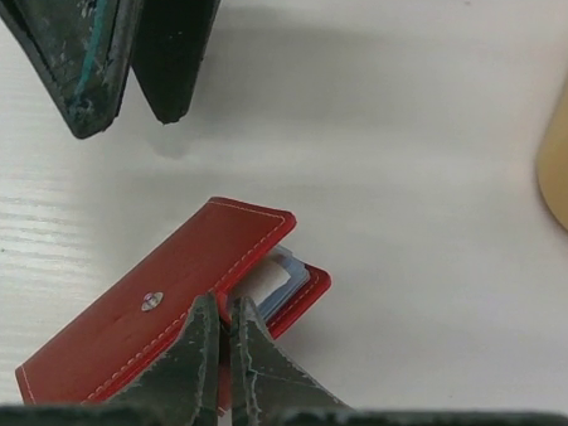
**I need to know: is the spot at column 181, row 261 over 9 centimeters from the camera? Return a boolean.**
true

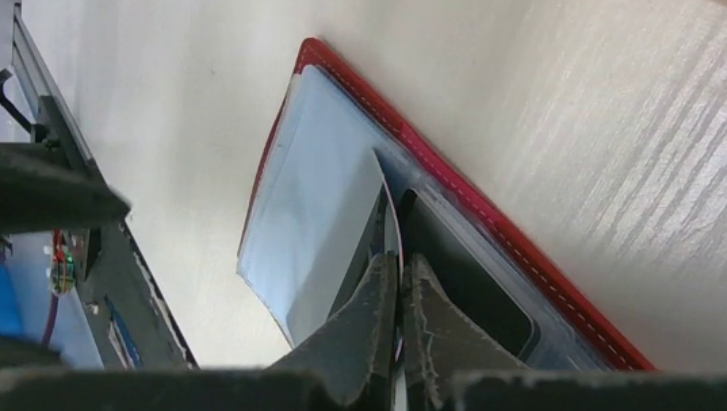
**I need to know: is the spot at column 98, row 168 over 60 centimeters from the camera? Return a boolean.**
false

